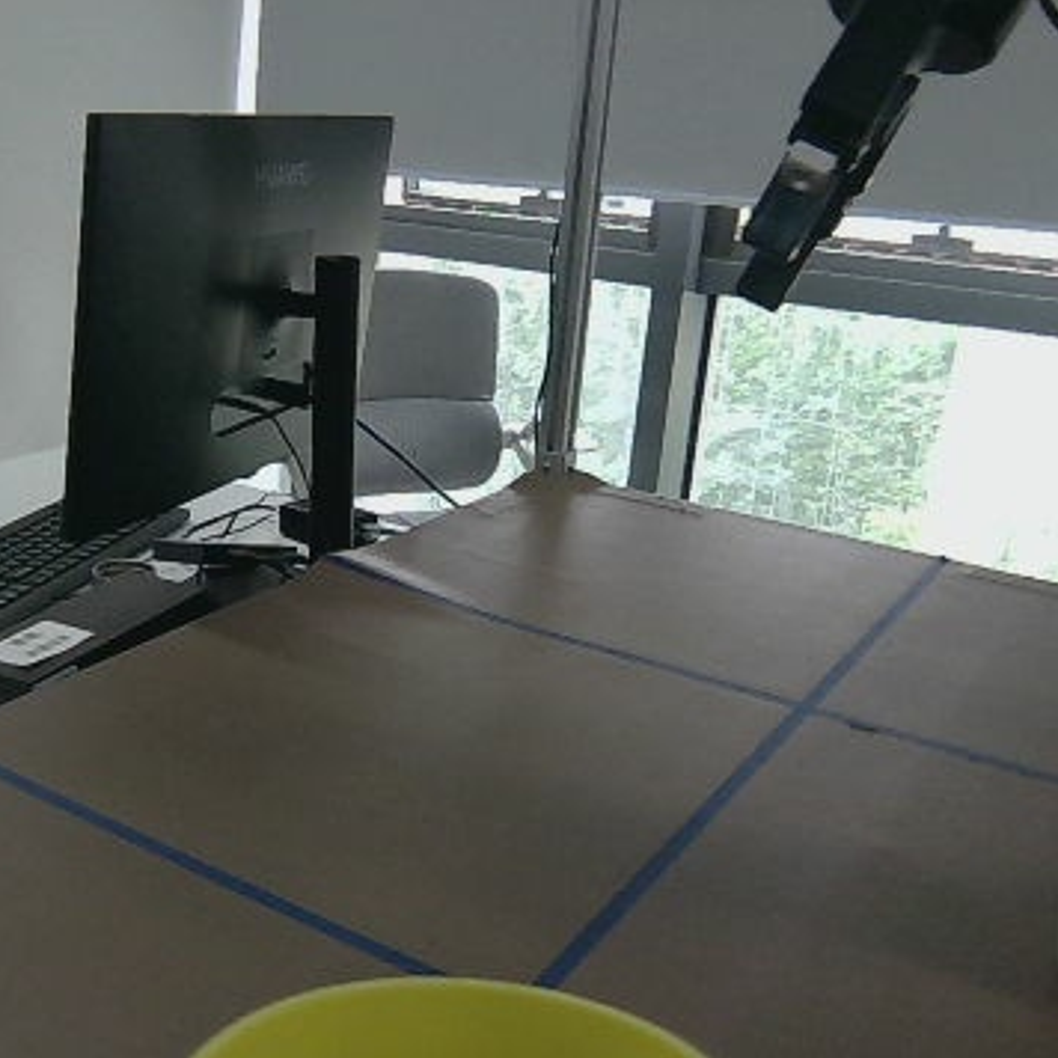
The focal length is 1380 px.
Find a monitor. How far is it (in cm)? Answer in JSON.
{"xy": [209, 322], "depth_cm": 118.1}
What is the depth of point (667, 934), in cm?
67.7
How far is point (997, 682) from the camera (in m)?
0.976
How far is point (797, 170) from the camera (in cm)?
57.3
